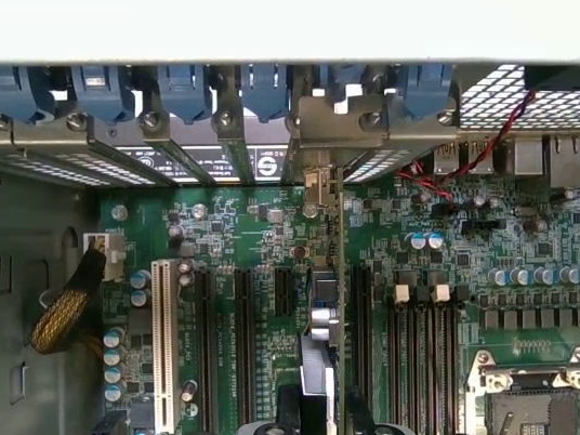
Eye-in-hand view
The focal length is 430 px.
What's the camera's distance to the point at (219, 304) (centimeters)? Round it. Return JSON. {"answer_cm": 22}
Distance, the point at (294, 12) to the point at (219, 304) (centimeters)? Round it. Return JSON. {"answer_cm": 17}
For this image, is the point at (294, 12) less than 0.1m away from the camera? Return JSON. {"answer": true}
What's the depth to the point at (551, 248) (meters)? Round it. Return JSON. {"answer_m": 0.23}
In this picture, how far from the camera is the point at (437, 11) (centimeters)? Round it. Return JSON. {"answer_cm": 8}
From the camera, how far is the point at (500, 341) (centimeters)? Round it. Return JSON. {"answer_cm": 23}
